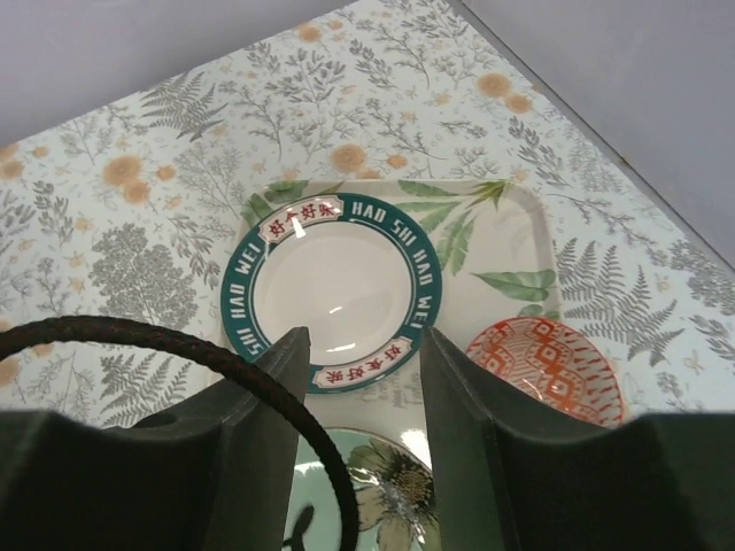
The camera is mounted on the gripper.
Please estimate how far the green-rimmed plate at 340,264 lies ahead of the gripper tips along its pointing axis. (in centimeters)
20.9 cm ahead.
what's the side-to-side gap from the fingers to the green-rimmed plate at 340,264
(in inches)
Roughly 1.0 in left.
